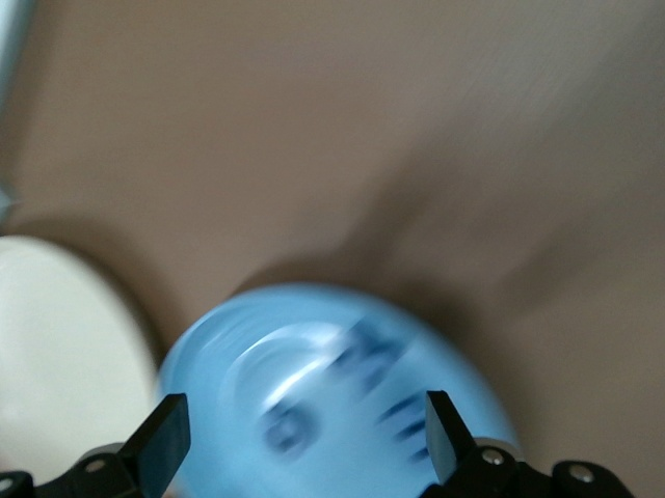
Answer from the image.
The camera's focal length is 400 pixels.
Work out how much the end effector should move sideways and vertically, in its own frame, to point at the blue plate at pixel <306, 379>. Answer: left: 0.01 m; down: 0.02 m
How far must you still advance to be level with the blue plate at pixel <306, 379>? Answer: 0.06 m
